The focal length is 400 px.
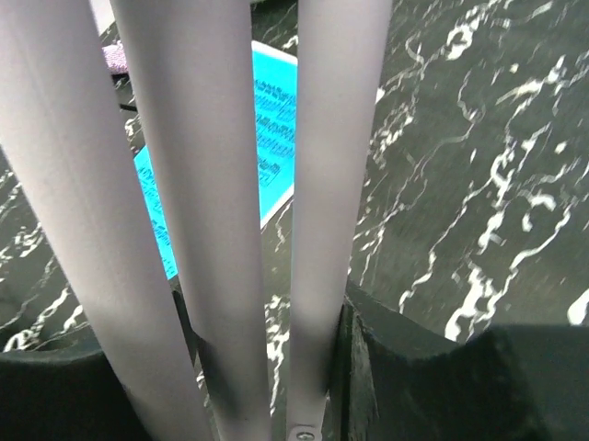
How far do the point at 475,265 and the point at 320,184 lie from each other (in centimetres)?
24.0

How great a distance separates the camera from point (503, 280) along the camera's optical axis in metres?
0.271

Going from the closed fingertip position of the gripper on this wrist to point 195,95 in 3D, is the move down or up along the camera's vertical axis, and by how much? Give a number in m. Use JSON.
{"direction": "up", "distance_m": 0.038}

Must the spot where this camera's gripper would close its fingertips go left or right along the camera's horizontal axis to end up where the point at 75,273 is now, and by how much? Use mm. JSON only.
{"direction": "left", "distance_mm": 21}

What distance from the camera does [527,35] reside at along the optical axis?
14.15 inches

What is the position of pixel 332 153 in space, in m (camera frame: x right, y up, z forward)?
(0.007, 0.012, 0.074)

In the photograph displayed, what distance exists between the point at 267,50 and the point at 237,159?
45.8 cm

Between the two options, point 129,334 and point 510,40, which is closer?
point 129,334

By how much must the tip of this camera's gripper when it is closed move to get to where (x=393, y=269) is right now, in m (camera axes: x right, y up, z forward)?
(0.086, -0.018, 0.153)

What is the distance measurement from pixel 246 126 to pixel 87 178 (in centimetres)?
2.6

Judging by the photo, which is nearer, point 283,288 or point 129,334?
point 129,334

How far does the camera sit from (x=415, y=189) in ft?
1.069

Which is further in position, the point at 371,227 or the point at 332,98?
the point at 371,227

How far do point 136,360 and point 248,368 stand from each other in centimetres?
3.6

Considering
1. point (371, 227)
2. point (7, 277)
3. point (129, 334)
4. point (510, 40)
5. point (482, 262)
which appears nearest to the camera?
point (129, 334)

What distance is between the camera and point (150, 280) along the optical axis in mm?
64

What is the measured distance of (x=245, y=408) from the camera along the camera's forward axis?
10.7 centimetres

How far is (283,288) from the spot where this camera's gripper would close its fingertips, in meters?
0.181

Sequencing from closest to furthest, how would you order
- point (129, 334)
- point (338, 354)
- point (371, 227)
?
point (129, 334), point (338, 354), point (371, 227)

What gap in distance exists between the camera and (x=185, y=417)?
3.29 inches

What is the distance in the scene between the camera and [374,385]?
0.067m

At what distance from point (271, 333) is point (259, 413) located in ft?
0.661

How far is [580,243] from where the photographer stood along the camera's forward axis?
10.47 inches

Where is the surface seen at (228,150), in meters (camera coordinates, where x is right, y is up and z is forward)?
(-0.011, 0.012, 0.066)

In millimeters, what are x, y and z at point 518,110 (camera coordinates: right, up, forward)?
(181, 89, 327)

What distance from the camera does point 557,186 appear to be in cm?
28.8

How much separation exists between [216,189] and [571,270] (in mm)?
274
